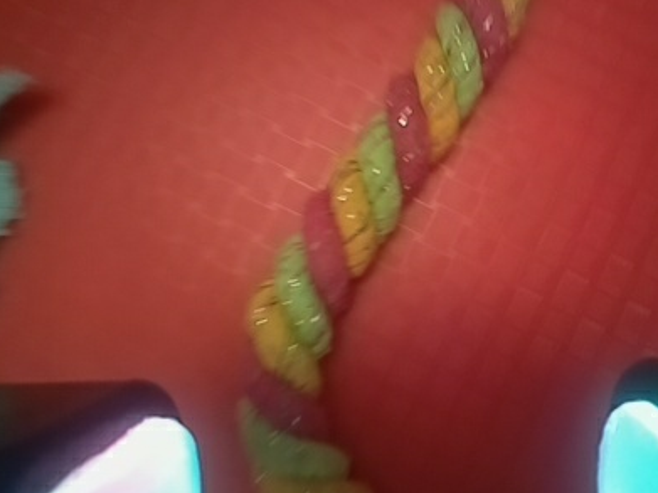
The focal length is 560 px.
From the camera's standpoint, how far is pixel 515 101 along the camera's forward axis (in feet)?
0.412

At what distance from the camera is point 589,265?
12.3cm

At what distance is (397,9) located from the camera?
0.423ft

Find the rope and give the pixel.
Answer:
[376, 177]

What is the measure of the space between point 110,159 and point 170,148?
0.58 inches

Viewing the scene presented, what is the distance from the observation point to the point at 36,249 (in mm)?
134

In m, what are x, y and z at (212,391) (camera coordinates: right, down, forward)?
(-0.026, 0.032, 0.129)

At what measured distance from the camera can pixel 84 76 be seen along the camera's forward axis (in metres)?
0.135

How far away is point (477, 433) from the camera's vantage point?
0.123m

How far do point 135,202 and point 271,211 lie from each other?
32 millimetres

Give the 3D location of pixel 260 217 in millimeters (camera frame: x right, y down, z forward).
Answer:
(-16, -7, 130)

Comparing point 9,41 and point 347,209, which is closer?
point 347,209

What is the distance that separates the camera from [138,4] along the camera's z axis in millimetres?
135

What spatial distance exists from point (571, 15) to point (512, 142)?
0.035 meters

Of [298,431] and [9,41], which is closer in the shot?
[298,431]

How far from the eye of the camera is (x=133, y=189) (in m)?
0.133

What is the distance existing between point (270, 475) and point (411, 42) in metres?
0.100
